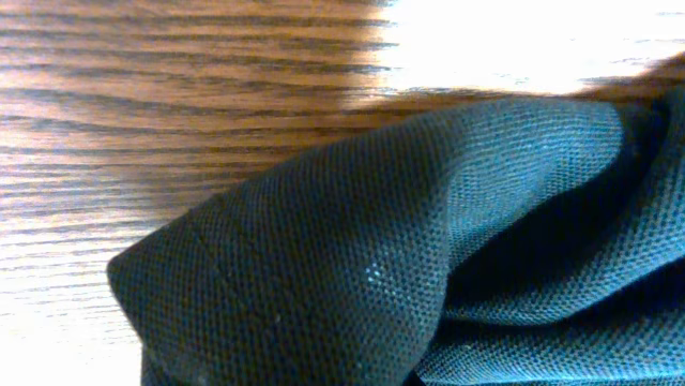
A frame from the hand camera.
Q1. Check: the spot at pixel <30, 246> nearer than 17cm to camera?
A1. yes

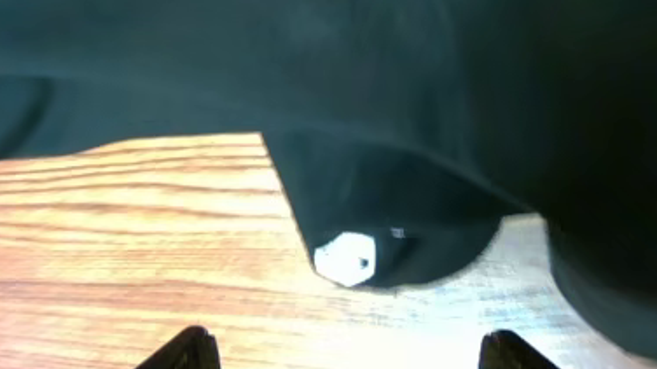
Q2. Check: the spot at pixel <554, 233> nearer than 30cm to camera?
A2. yes

